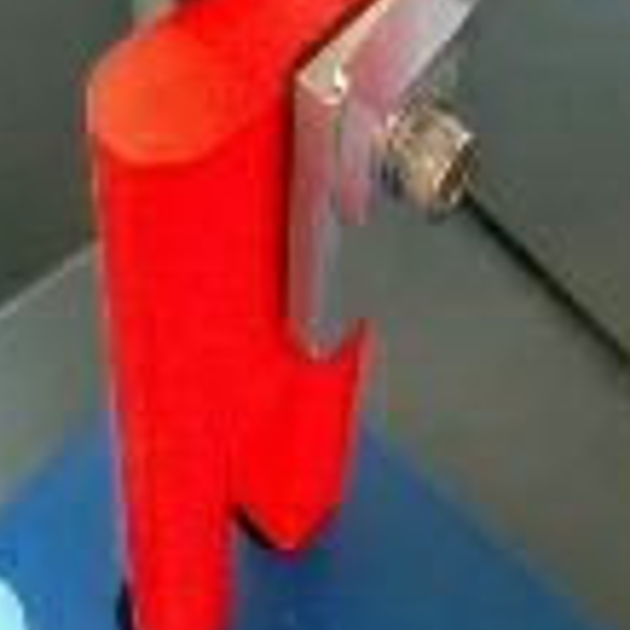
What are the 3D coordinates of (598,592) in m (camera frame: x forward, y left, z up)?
(0.254, -0.078, -0.058)

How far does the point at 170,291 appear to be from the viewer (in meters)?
0.124

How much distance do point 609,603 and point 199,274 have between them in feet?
0.569

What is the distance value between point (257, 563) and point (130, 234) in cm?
9.4

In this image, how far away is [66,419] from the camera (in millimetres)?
276

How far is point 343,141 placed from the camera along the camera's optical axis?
0.117 m

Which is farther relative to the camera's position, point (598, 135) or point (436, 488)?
point (598, 135)

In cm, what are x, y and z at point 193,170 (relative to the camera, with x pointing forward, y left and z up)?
(11.3, 1.5, 1.3)

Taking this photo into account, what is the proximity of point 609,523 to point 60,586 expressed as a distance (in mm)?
159

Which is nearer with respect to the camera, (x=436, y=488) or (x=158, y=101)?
(x=158, y=101)

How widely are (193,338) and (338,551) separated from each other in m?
0.082

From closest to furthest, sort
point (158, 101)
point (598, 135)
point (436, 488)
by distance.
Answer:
1. point (158, 101)
2. point (436, 488)
3. point (598, 135)

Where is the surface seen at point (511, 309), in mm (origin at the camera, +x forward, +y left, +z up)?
(307, -64, 1)

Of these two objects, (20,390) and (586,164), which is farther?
(586,164)

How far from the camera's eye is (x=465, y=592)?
19.7cm

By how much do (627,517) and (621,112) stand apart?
9.7 cm

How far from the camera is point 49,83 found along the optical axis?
28.9 cm

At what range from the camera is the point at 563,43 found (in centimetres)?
31.1

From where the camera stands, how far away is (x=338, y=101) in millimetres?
114

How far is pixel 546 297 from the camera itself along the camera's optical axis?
1.019ft

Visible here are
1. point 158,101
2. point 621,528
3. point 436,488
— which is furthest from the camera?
point 621,528

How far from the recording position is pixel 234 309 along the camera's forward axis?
133 mm

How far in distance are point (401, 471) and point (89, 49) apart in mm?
156
